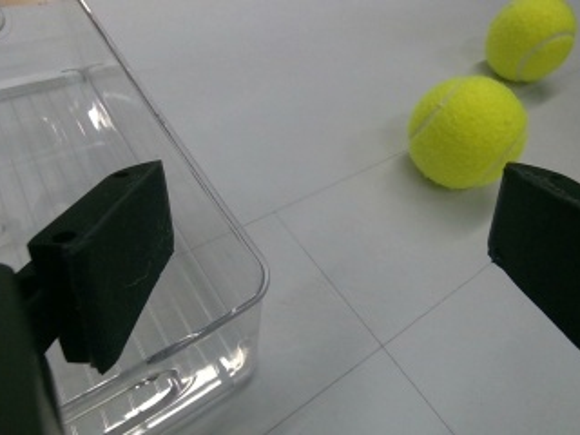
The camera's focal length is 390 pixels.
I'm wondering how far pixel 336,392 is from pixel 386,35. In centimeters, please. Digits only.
32.6
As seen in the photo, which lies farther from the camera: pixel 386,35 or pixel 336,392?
pixel 386,35
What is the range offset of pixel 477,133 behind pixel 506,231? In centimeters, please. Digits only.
11.3
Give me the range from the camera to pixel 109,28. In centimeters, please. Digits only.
33.2
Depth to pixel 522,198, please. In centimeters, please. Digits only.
8.5
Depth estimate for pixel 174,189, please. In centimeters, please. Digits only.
22.4
